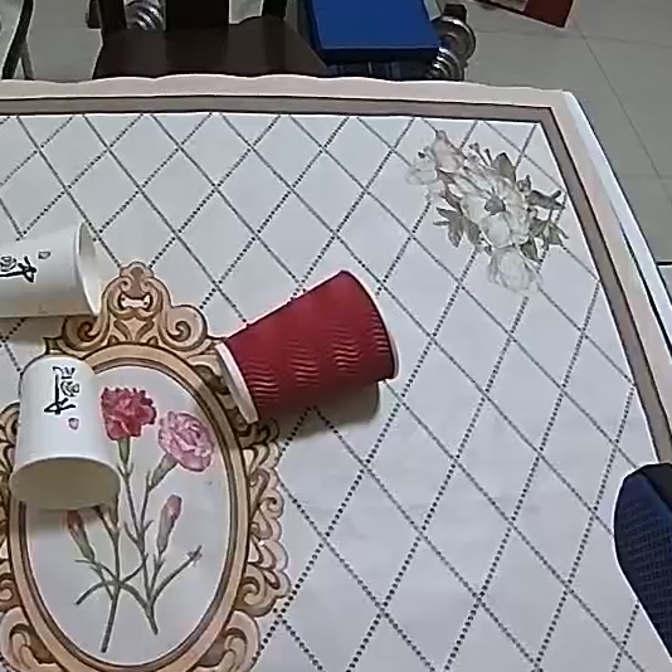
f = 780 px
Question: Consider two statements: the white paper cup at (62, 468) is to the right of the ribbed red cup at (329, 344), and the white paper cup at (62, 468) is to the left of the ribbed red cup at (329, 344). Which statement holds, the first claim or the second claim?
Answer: The second claim.

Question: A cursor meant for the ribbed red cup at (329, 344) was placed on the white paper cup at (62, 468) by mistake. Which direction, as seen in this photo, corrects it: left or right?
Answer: Right.

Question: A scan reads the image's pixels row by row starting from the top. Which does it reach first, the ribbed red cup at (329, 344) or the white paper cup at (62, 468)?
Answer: The ribbed red cup.

